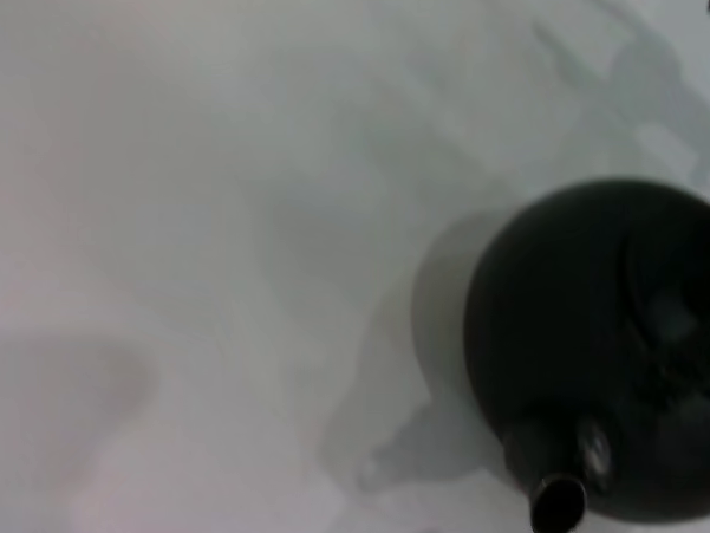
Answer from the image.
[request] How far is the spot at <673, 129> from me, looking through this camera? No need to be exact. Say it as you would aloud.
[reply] Four hundred three millimetres
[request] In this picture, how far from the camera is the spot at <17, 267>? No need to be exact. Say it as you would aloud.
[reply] Two hundred fifty millimetres
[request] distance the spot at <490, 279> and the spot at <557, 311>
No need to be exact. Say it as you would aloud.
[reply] Thirty-two millimetres
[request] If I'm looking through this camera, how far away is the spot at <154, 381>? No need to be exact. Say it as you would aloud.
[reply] Two hundred forty-eight millimetres
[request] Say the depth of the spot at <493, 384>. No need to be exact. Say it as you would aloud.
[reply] Two hundred forty-five millimetres
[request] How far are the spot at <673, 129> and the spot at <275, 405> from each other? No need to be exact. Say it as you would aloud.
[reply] Two hundred eighty-one millimetres
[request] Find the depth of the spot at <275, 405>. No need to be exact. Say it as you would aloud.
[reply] Two hundred fifty-eight millimetres
